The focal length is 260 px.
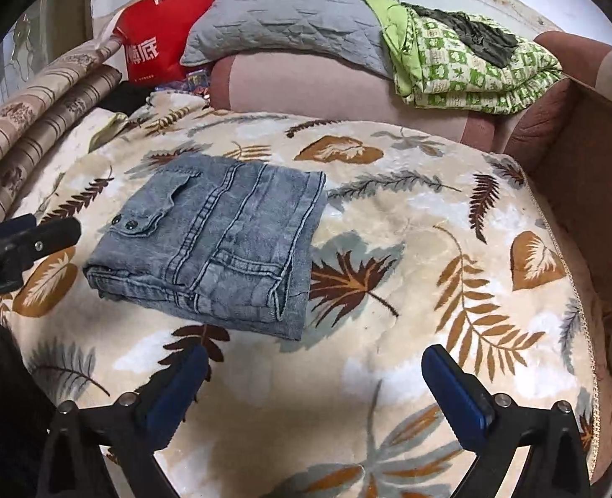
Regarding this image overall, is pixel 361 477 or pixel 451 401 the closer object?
pixel 451 401

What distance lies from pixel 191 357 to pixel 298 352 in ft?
0.390

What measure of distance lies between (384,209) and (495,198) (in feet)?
0.821

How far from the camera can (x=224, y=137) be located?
18.11 inches

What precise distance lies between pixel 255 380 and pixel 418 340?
0.138 m

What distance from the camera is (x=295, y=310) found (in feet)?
0.664

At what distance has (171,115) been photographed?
0.536 m

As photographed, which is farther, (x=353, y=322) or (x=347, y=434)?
(x=353, y=322)

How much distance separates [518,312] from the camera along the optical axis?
0.697 ft

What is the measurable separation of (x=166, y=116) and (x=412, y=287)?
0.662 meters

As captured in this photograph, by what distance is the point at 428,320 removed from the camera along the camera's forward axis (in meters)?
0.203

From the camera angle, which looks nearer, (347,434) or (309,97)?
(347,434)

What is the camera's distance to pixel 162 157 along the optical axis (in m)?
0.412

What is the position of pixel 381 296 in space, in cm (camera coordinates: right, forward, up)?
(6.8, 22.4, -4.3)

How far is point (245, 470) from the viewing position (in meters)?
0.129

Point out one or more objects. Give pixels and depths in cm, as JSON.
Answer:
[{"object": "leaf-print blanket", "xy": [413, 233], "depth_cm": 26.1}]

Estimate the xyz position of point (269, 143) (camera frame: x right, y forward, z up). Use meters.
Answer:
(-0.066, 0.438, 0.192)

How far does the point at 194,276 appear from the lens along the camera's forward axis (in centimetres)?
19.2
